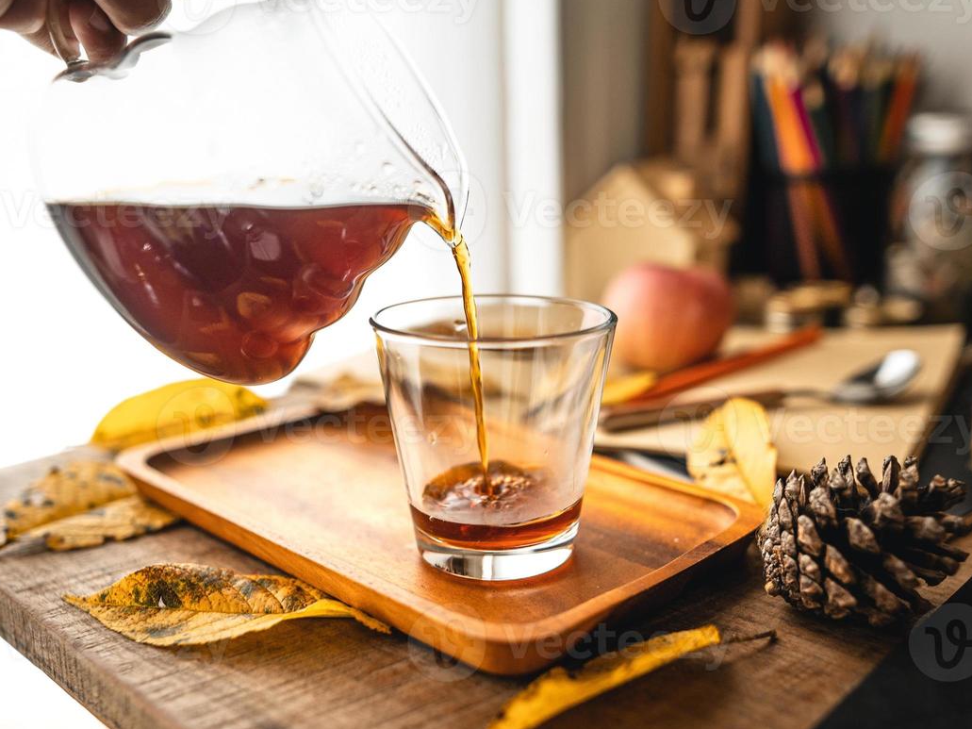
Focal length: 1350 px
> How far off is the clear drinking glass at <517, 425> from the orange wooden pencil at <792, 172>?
16.6 inches.
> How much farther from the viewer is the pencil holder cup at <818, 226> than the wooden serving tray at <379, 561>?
15.1 inches.
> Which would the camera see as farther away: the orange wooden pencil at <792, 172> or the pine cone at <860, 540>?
The orange wooden pencil.
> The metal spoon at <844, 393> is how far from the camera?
24.8 inches.
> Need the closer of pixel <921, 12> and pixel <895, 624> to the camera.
Pixel <895, 624>.
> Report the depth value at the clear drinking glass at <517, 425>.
18.3 inches.
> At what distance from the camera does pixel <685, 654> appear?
15.9 inches.
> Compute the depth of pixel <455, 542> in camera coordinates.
17.2 inches.
